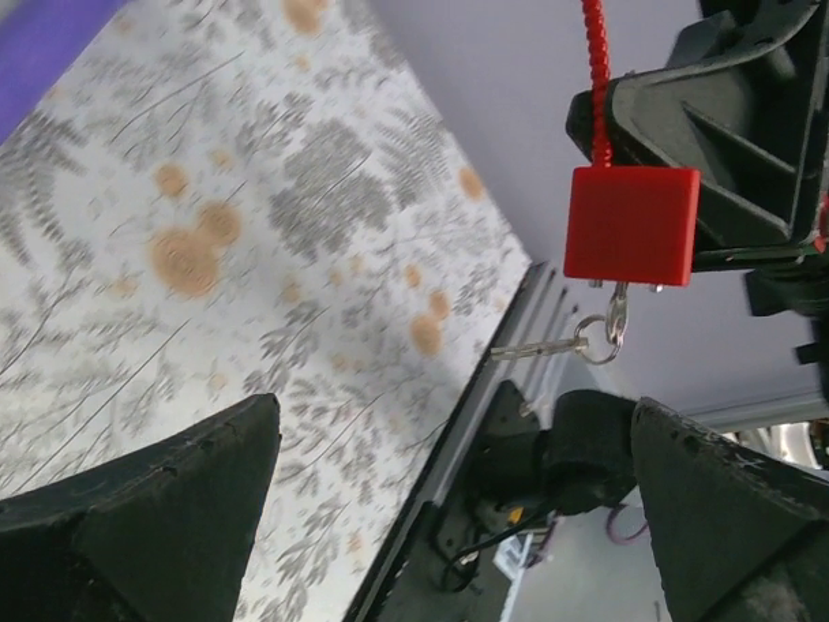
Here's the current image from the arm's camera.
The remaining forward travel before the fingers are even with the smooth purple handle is 19.7 centimetres.
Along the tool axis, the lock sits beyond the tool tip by 3.9 centimetres.
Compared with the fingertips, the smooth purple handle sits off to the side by 22.4 centimetres to the left.
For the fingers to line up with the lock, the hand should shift 4.8 centimetres to the right.
